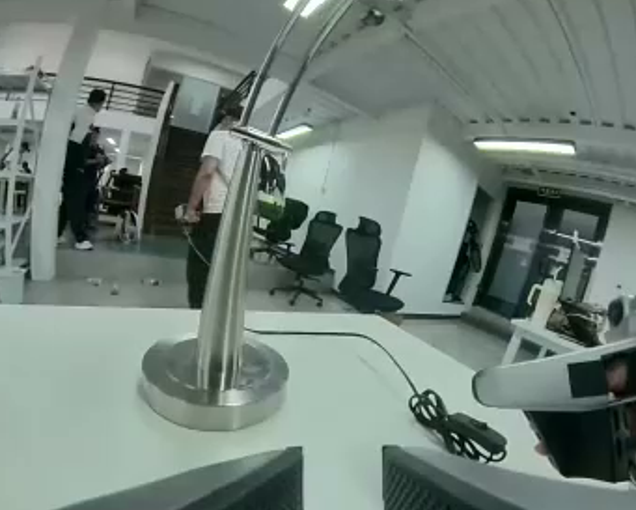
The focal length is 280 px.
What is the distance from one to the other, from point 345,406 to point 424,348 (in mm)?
306

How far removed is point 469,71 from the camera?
2418 millimetres

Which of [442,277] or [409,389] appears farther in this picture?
[442,277]

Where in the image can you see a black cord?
(429, 408)

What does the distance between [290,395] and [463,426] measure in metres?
0.187

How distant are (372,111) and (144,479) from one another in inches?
171.69

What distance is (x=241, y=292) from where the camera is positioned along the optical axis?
0.834 feet

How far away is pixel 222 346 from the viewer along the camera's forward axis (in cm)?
24.4

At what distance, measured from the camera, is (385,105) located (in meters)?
3.691

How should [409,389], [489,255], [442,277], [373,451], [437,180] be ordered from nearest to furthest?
1. [373,451]
2. [409,389]
3. [437,180]
4. [442,277]
5. [489,255]

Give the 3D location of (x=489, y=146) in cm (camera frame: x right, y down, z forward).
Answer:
(192.0, -131.8, 290.8)

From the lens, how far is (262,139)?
0.235m

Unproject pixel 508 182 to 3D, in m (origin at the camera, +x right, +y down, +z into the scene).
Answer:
(3.131, -1.342, 4.193)

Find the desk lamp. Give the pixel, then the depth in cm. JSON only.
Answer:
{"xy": [230, 213], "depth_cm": 24.0}

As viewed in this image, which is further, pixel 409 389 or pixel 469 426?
pixel 409 389

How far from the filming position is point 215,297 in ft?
0.795

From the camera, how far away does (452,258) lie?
3984 mm

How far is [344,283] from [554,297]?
1.711m

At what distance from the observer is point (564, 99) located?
2.084 metres
